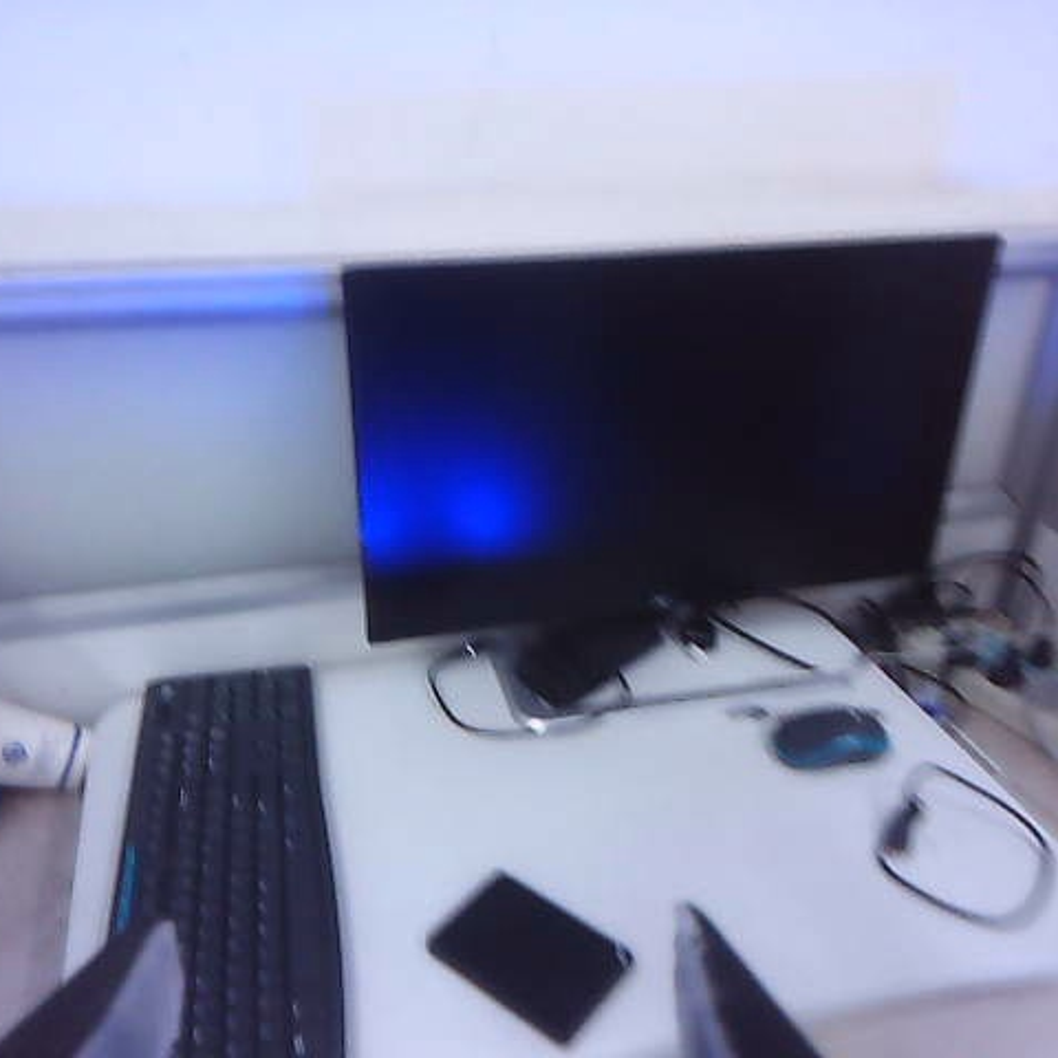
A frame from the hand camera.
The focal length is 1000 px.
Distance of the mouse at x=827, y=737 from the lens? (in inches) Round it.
33 in
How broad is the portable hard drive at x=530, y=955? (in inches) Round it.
3 in
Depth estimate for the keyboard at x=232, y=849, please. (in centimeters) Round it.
73 cm
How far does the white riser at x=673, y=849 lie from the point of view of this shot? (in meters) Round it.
0.76 m
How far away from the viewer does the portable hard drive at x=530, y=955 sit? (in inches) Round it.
26 in
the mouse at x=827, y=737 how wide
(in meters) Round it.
0.05 m
